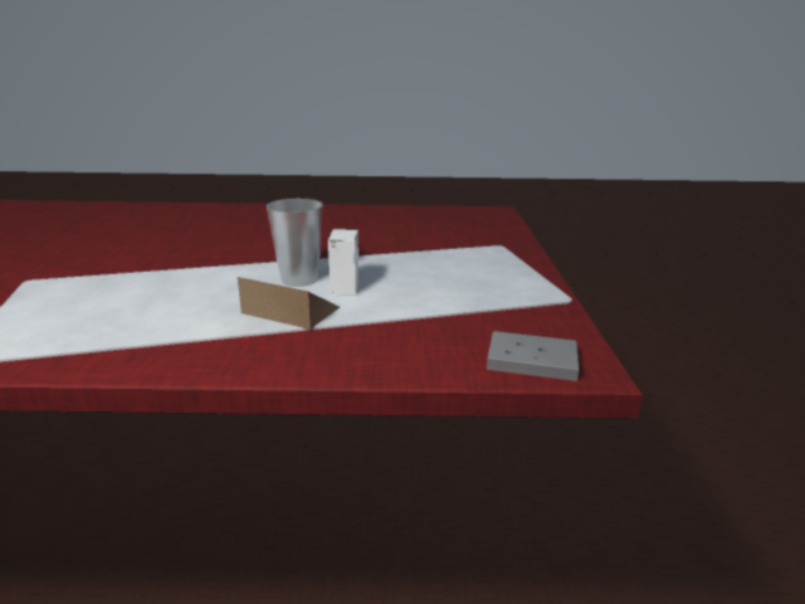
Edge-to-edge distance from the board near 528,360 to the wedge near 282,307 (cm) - 17.4 centimeters
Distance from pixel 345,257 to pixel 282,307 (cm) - 9.9 centimeters
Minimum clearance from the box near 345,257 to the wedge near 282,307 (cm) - 2.2 centimeters
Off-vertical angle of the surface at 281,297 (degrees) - 0°
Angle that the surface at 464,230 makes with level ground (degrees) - 0°
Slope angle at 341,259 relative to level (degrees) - 90°
